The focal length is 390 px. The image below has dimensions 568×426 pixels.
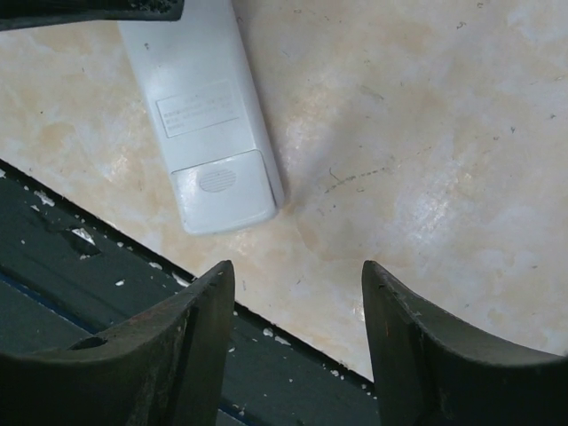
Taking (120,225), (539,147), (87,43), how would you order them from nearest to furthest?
(539,147), (87,43), (120,225)

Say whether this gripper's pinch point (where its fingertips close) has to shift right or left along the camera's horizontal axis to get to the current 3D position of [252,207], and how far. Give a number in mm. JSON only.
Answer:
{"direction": "left", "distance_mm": 21}

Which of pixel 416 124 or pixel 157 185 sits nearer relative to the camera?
pixel 416 124

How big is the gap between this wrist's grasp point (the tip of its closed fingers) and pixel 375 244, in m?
0.069

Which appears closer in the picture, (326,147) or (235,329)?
(326,147)

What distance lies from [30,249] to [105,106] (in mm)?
102

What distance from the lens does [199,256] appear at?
0.733ft

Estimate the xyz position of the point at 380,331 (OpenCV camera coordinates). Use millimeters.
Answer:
(28, 35, 110)

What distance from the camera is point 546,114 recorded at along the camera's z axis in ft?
0.566

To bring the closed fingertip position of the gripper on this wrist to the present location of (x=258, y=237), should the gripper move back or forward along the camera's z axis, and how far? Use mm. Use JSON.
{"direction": "forward", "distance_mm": 65}

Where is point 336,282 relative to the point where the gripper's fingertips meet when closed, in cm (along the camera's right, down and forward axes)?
(2.3, 1.7, 6.3)

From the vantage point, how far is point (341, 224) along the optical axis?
203mm

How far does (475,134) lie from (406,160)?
35 millimetres

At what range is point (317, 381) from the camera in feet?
0.741

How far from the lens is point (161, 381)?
0.073 meters

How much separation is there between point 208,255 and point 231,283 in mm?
88

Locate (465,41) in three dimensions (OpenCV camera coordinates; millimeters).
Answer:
(84, -80, 172)

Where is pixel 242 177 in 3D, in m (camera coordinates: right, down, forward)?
(-0.020, -0.018, 0.190)

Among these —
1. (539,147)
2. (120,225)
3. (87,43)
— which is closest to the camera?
(539,147)

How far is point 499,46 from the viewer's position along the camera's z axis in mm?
170

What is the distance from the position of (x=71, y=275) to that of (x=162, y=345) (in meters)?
0.197

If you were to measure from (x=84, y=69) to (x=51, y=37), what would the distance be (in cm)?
2.4

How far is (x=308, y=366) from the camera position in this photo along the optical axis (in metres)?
0.225

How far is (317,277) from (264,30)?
0.427 feet

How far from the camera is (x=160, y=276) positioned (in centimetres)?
22.9

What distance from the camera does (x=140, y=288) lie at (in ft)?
0.765

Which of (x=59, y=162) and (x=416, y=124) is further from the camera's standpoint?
(x=59, y=162)
